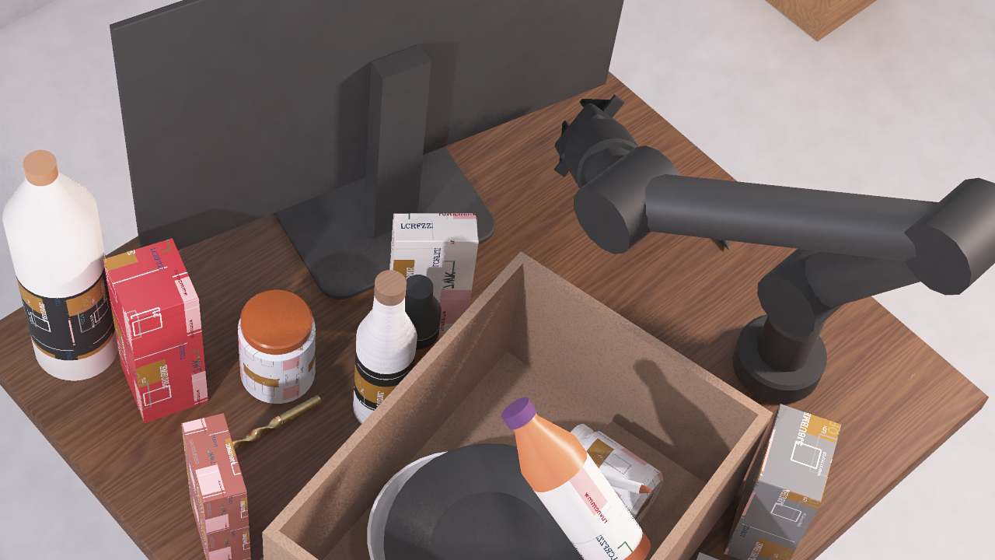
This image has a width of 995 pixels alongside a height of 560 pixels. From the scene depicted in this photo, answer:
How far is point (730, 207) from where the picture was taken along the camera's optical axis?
1.60 m

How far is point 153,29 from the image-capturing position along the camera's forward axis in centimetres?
150.7

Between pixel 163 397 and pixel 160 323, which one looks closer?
pixel 160 323

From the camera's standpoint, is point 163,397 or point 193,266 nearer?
point 163,397

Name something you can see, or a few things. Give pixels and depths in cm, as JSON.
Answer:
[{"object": "jar", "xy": [277, 346], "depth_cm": 170.5}]

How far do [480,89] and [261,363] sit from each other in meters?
0.38

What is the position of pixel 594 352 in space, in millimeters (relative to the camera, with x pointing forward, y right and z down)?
(1747, 99, 74)

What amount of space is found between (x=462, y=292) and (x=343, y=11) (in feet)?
1.11

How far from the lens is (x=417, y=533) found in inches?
64.72

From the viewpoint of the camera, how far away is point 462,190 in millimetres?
1964

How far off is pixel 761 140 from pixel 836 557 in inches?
33.88

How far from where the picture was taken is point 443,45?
5.737 feet

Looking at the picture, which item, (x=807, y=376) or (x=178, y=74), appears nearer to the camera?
(x=178, y=74)

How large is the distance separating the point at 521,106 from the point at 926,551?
125.2cm

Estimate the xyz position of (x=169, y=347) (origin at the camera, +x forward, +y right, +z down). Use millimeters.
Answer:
(1673, -321, 66)

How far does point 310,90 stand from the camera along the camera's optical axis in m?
1.69

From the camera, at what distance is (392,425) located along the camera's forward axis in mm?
1644

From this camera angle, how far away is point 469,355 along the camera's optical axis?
1739mm
